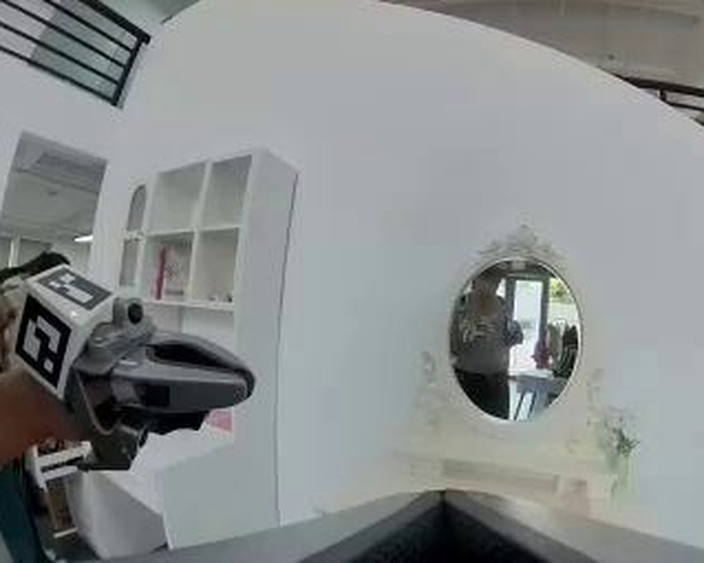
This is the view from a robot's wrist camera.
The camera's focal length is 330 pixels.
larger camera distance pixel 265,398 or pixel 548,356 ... pixel 265,398
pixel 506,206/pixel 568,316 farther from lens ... pixel 506,206
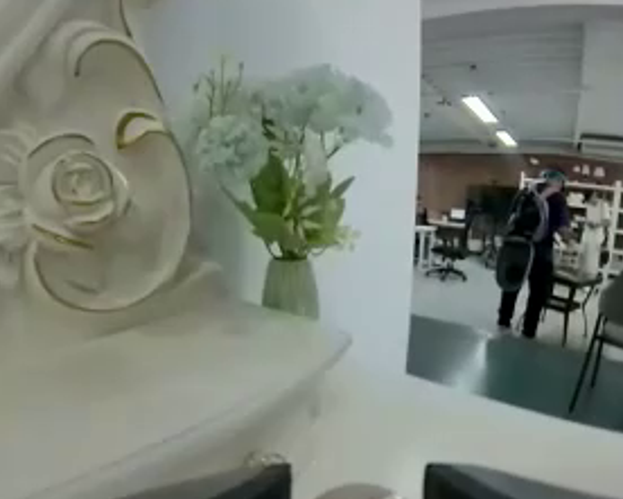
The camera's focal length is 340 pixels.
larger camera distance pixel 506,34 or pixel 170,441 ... pixel 506,34
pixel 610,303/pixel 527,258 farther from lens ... pixel 527,258
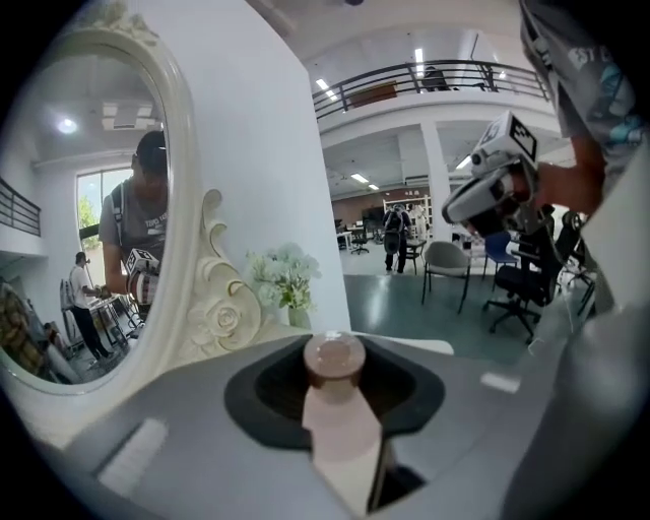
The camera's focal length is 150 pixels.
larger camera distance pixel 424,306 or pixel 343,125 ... pixel 343,125
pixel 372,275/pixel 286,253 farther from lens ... pixel 372,275
